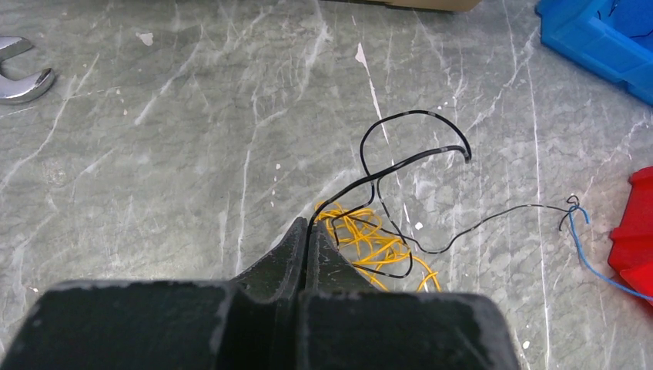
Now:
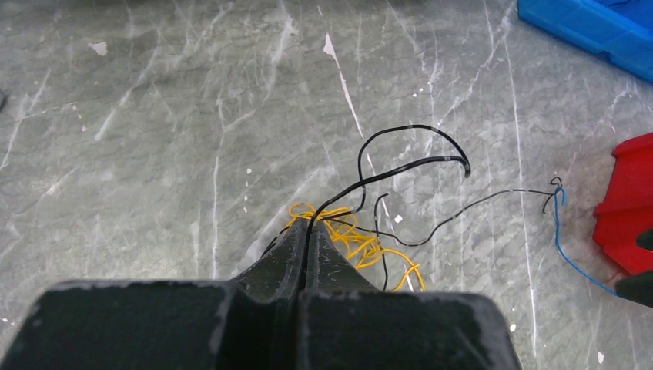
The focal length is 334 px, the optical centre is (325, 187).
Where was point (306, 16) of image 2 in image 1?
[341, 25]
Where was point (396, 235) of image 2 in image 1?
[418, 241]
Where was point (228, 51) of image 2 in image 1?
[265, 51]
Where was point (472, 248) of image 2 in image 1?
[489, 261]
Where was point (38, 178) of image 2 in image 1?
[78, 155]
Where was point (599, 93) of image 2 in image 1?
[617, 121]
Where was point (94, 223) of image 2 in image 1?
[127, 204]
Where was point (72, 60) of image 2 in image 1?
[120, 47]
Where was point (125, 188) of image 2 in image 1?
[159, 172]
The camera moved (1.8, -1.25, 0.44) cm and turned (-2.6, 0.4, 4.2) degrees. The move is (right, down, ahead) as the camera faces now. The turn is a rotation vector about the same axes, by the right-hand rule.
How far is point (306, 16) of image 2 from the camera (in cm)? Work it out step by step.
Match in image 1: (341, 25)
Lens distortion: small
With the camera's turn undone = (341, 25) rotated by (2.6, -0.4, -4.2) degrees = (326, 5)
Disparity in x = 326 - 306 = 20 px
Pixels from centre = 326 - 325 = 1 px
Depth = (focal length * move right - pixels from centre * move ahead) / disparity = (334 * 1.8 - 1 * 0.44) / 20 = (601.2 - 0.44) / 20 = 600.76 / 20 = 30.0 cm
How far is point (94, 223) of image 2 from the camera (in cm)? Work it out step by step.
Match in image 1: (127, 204)
Lens distortion: small
With the camera's turn undone = (127, 204) rotated by (2.6, -0.4, -4.2) degrees = (126, 203)
Disparity in x = 126 - 94 = 32 px
Pixels from centre = 126 - 325 = -199 px
Depth = (focal length * move right - pixels from centre * move ahead) / disparity = (334 * 1.8 - (-199) * 0.44) / 32 = (601.2 - (-87.56)) / 32 = 688.76 / 32 = 21.5 cm
